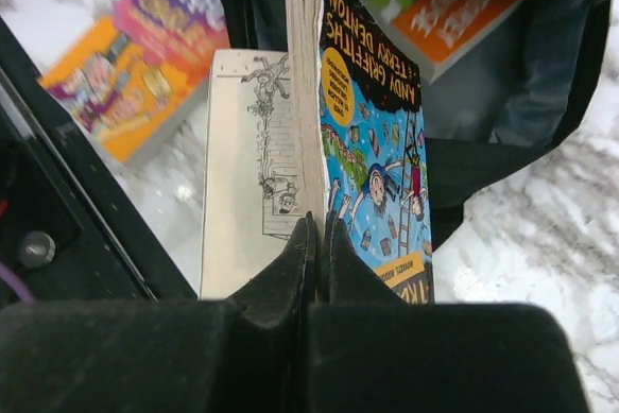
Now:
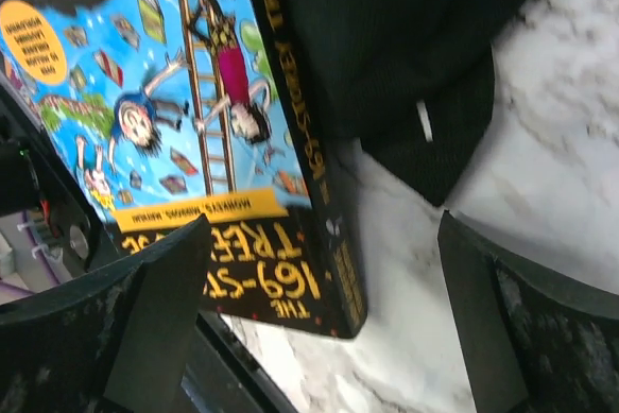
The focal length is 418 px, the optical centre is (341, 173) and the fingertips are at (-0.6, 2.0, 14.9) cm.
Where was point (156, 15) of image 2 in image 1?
[397, 135]
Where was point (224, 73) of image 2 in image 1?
[414, 178]
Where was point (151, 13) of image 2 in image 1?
[395, 132]
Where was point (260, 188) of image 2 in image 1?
[417, 251]
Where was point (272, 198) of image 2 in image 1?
[420, 258]
